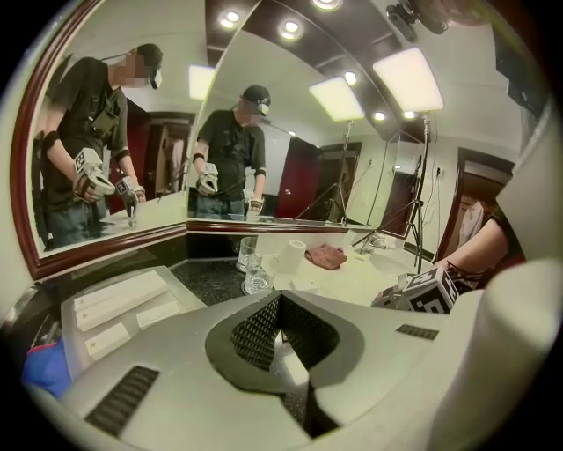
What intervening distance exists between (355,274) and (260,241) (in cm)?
43.5

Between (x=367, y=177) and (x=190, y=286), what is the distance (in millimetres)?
1914

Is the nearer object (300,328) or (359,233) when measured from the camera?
(300,328)

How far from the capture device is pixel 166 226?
281 mm

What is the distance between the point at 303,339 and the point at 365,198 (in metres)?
1.799

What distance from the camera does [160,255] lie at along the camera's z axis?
0.274 metres

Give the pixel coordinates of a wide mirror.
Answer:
(131, 131)

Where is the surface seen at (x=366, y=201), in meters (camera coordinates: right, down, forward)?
(1.087, -0.275, 1.454)

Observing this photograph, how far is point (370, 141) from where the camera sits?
1.343 metres

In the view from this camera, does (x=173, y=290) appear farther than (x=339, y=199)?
No

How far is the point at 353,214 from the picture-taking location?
1.612 m

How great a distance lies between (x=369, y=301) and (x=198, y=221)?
600 millimetres

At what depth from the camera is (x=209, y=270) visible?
35.8 cm

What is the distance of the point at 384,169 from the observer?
4.133 feet

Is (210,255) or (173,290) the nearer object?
(173,290)

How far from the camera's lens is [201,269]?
1.146ft

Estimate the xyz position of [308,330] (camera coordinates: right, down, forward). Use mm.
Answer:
(17, 62, 63)

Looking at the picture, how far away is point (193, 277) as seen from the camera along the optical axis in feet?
1.018
